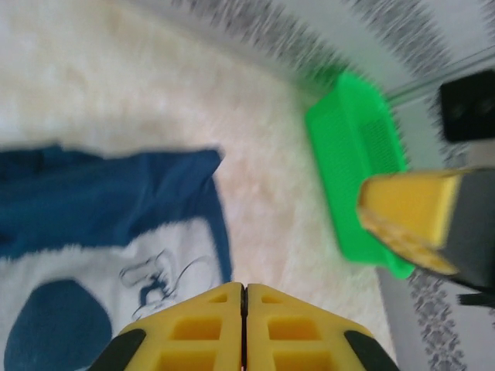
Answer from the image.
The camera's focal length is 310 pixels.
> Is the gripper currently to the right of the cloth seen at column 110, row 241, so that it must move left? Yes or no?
yes
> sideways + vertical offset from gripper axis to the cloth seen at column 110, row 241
4.0 inches to the left / 2.6 inches down
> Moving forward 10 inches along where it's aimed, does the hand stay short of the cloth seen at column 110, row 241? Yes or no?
no
